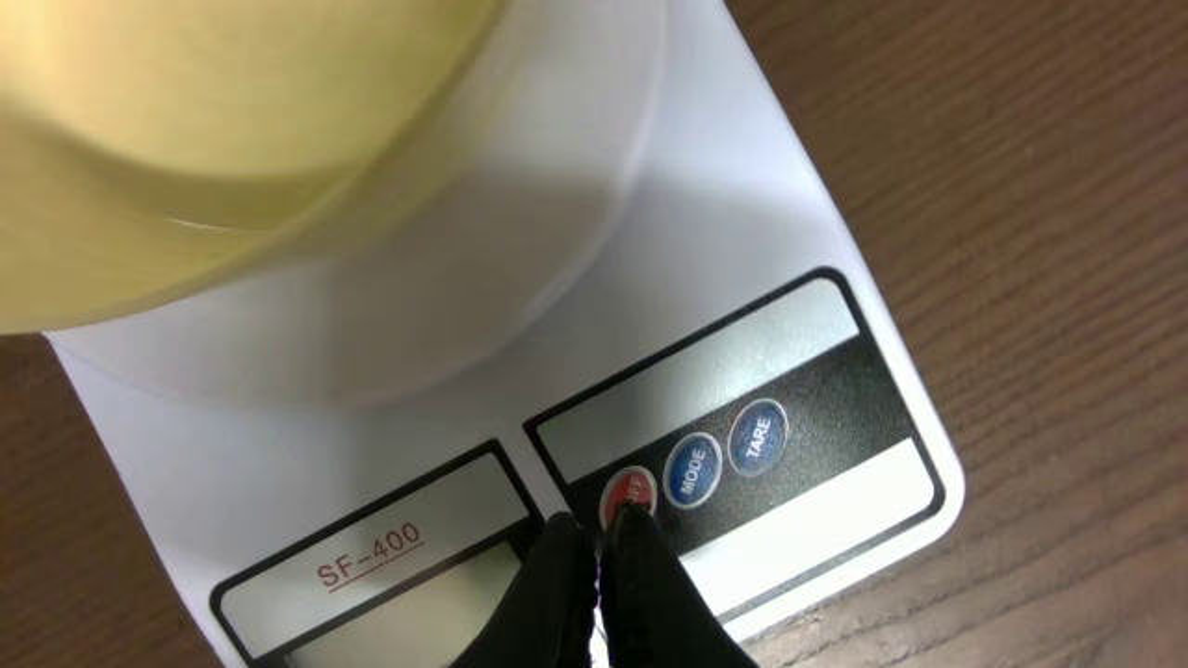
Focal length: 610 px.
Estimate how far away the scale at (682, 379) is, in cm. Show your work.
True size ~ 14.9 cm
Opposite edges: (168, 569), (841, 222)
Size in pixels = sqrt((841 - 168)**2 + (569 - 222)**2) = 757 px
Distance = focal length * true size / size in pixels = 610 * 14.9 / 757 = 12.0 cm
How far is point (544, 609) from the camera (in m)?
0.062
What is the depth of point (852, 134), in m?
0.136
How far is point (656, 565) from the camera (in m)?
0.073
